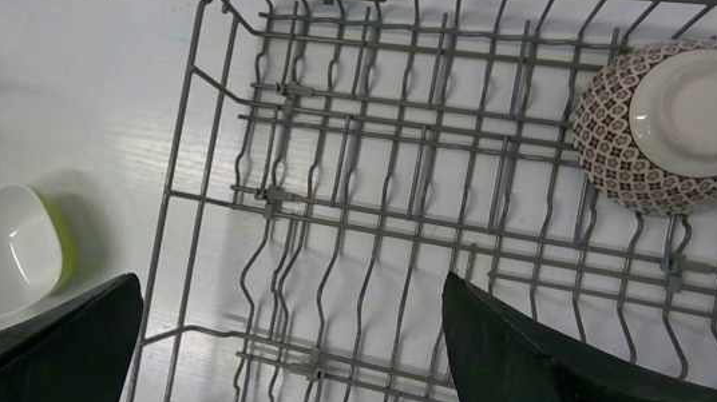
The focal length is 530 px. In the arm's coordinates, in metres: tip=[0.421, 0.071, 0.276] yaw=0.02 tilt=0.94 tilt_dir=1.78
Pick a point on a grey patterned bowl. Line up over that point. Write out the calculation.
Grey patterned bowl: at (634, 179)
Where the gripper would land: (388, 260)
Error right in the image ~ 0.158 m
Error up in the image ~ 0.053 m
Image right, in the arm's axes = (cos(yaw), sin(yaw)) = (cos(0.02), sin(0.02)) = (1.000, 0.020)
Image up, in the arm's axes = (-sin(yaw), cos(yaw)) = (-0.020, 1.000)
Move = error right * image right + error up * image up = 0.158 * (1.000, 0.020) + 0.053 * (-0.020, 1.000) = (0.157, 0.056) m
New position = tip + move = (0.421, 0.071) + (0.157, 0.056) = (0.578, 0.127) m
Distance to move = sqrt(0.157**2 + 0.056**2) = 0.167 m
Lined up already (within 0.02 m)? 0.167 >= 0.02, so no
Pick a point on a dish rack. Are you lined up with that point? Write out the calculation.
Dish rack: at (372, 146)
Where the gripper would land: (388, 260)
Error right in the image ~ -0.011 m
Error up in the image ~ 0.088 m
Image right, in the arm's axes = (cos(yaw), sin(yaw)) = (cos(0.02), sin(0.02)) = (1.000, 0.020)
Image up, in the arm's axes = (-sin(yaw), cos(yaw)) = (-0.020, 1.000)
Move = error right * image right + error up * image up = -0.011 * (1.000, 0.020) + 0.088 * (-0.020, 1.000) = (-0.013, 0.088) m
New position = tip + move = (0.421, 0.071) + (-0.013, 0.088) = (0.408, 0.159) m
Distance to move = sqrt((-0.013)**2 + 0.088**2) = 0.089 m
Lined up (within 0.02 m)? 0.089 >= 0.02, so no
